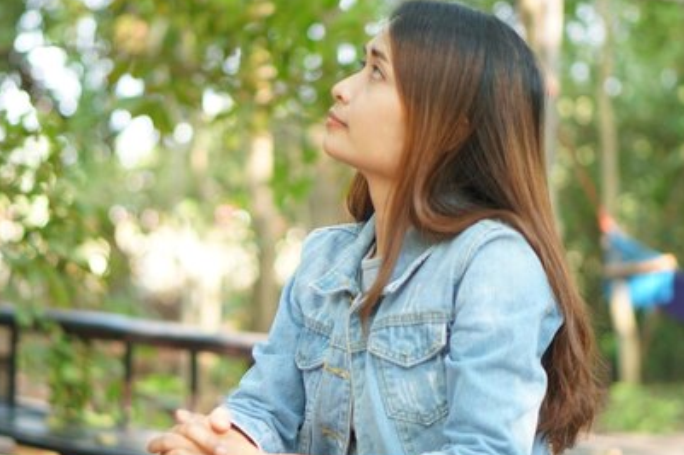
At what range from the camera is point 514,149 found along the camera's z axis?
1.73m

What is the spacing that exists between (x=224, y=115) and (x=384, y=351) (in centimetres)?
299

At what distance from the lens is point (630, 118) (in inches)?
501

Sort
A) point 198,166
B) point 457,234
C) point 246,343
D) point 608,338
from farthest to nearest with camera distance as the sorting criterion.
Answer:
point 608,338, point 198,166, point 246,343, point 457,234

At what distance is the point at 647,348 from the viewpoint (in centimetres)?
1293

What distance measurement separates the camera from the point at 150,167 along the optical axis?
41.8 ft

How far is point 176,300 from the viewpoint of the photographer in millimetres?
13166

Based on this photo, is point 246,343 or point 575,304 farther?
point 246,343

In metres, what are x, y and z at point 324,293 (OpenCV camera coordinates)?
(-0.02, 0.07, 1.81)

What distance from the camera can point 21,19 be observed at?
11.8 m

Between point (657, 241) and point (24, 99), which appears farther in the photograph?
point (657, 241)

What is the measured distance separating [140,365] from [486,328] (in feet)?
31.0

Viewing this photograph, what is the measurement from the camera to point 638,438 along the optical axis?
7.98 metres

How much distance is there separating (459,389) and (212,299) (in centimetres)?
883

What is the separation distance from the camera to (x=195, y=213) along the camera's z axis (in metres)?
10.1

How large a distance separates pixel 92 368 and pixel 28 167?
2.58 feet

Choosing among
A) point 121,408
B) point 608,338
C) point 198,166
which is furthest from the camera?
point 608,338

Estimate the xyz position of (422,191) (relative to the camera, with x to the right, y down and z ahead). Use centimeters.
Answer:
(8, -4, 173)

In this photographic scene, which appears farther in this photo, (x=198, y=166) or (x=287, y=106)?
(x=198, y=166)

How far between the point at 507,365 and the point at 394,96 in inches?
13.1

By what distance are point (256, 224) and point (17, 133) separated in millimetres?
5496

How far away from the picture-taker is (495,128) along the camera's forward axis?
1.72 metres

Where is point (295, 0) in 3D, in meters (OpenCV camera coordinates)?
(-0.12, -0.61, 4.45)
